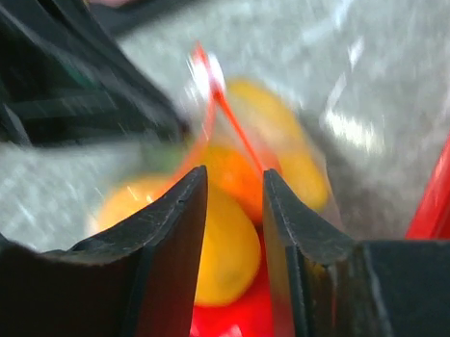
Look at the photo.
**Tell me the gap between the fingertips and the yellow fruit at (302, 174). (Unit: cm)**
12.0 centimetres

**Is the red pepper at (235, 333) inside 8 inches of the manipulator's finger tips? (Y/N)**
Y

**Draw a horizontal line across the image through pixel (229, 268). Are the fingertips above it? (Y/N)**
Y

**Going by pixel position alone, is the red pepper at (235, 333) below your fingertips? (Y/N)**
Y

